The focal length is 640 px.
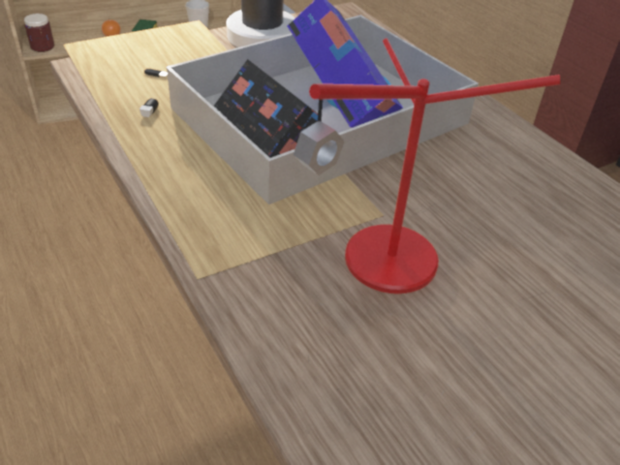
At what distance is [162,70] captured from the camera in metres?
1.164

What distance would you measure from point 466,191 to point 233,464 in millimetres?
888

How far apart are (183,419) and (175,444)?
6.5 centimetres

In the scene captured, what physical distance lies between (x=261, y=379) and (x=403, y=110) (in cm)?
47.4

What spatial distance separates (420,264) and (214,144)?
375 millimetres

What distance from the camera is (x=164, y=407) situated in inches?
61.72

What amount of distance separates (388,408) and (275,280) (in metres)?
0.216

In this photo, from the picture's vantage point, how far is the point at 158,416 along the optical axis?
1549mm

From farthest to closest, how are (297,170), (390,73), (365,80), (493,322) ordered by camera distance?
(390,73) → (365,80) → (297,170) → (493,322)

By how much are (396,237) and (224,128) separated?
1.016 feet

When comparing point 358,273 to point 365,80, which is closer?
point 358,273

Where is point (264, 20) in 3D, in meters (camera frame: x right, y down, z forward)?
(-0.086, -0.402, 1.217)

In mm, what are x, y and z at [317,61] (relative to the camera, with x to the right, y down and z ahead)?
(11, -268, 1004)

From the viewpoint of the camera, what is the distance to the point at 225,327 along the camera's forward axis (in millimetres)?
730

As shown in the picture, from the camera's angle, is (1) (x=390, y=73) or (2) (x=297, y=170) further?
(1) (x=390, y=73)

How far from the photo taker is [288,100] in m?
0.936

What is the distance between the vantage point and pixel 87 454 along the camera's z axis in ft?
4.813

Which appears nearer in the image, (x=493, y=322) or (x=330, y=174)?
(x=493, y=322)

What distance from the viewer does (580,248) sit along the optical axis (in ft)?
2.820

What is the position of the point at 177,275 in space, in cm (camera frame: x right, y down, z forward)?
(-16.3, 5.3, 78.8)

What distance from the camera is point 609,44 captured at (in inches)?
78.55

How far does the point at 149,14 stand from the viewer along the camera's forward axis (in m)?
2.494

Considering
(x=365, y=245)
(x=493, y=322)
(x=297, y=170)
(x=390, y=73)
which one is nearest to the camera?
(x=493, y=322)
